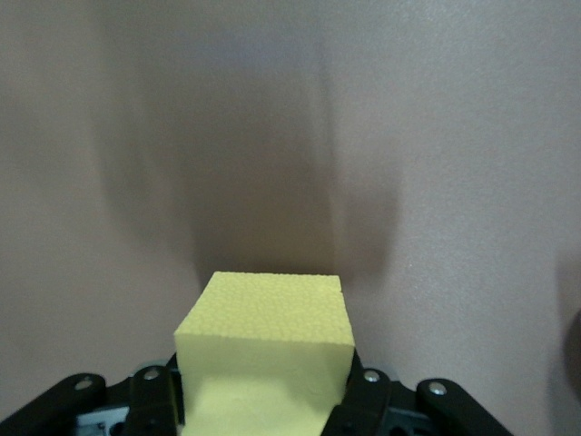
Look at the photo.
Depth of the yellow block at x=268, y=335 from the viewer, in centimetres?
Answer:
11 cm
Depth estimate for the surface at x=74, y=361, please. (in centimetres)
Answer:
22 cm
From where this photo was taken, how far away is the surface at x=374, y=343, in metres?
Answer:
0.18 m
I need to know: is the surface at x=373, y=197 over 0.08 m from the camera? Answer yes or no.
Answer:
yes
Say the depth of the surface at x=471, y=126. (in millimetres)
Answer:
148 mm
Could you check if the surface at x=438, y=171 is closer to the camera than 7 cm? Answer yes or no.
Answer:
no
